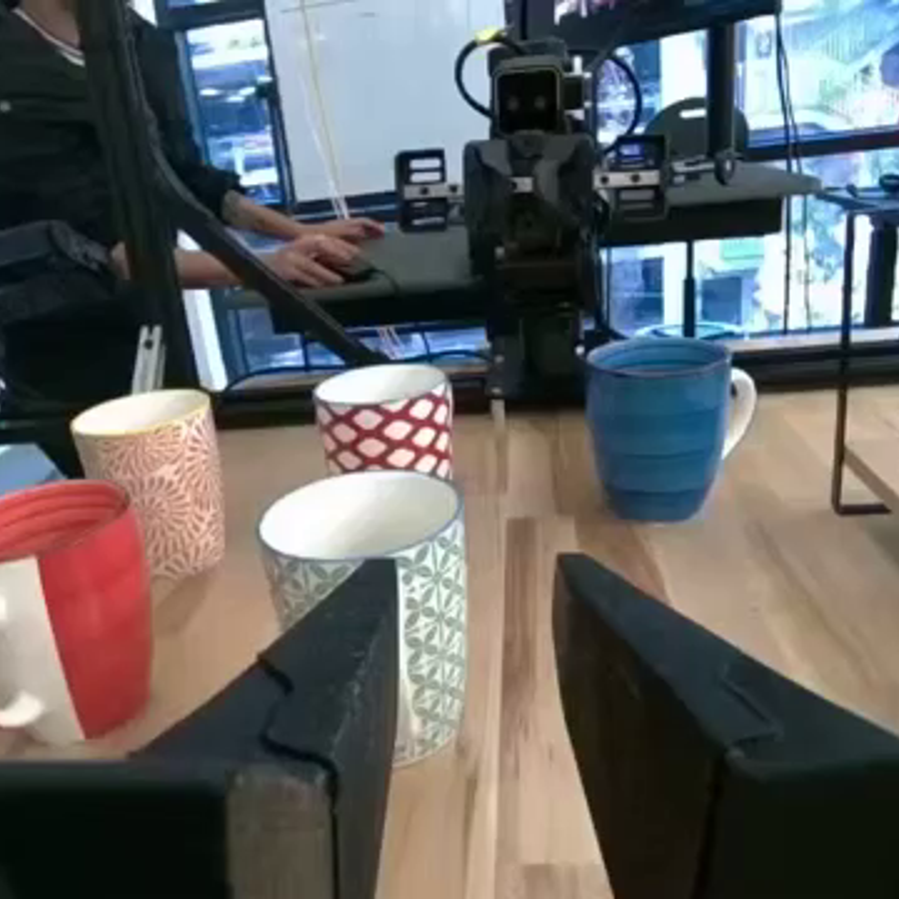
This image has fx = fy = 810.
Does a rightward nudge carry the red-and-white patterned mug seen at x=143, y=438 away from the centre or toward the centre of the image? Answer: Toward the centre.
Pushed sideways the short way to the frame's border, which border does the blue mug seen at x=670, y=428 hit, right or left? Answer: Right.
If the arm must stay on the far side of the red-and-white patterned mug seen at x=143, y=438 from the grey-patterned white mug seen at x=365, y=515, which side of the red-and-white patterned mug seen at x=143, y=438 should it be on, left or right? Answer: Left.
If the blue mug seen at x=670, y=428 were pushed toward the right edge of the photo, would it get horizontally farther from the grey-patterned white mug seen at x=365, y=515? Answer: Yes.
